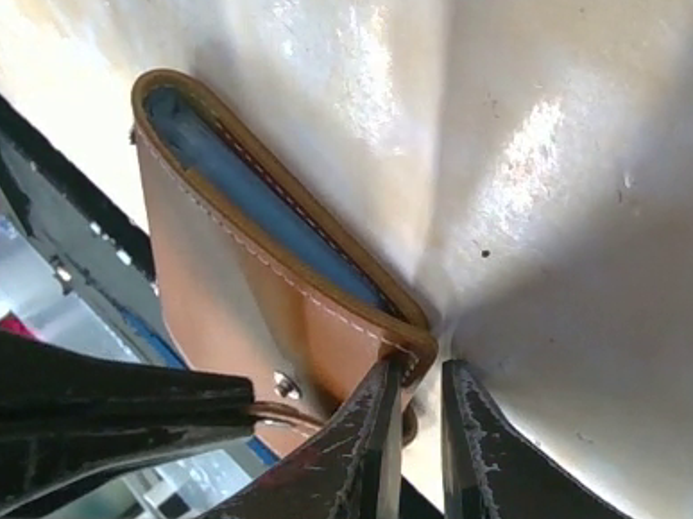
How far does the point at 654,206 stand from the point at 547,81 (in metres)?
0.02

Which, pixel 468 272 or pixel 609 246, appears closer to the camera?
pixel 609 246

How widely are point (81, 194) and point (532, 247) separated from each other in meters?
0.26

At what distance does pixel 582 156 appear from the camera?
87mm

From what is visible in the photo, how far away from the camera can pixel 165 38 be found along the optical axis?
0.518ft

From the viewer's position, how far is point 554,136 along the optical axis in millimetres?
89

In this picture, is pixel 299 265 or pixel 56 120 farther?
pixel 56 120

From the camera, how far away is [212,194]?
0.493 feet

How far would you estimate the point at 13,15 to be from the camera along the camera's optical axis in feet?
0.76

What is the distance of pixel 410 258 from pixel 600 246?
0.150 ft

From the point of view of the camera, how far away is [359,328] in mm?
140

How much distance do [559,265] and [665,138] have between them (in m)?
0.03

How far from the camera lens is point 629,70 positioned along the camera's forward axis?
2.95 inches

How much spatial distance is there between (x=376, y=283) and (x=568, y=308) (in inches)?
1.77

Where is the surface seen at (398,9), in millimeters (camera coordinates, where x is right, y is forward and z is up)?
(7, 97, 31)

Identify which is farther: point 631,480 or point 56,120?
point 56,120

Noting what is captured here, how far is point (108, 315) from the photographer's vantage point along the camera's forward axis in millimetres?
398

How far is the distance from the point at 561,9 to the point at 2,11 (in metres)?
0.20

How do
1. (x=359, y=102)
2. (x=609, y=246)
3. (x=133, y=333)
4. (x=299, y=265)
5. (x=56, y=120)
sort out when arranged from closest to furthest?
(x=609, y=246) < (x=359, y=102) < (x=299, y=265) < (x=56, y=120) < (x=133, y=333)

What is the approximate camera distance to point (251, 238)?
0.480ft

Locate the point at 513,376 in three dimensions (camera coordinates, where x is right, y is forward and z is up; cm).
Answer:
(2.9, 13.2, -2.0)

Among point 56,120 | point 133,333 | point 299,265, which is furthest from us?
point 133,333

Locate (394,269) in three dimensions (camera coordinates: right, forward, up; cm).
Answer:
(0.9, 14.2, -0.2)
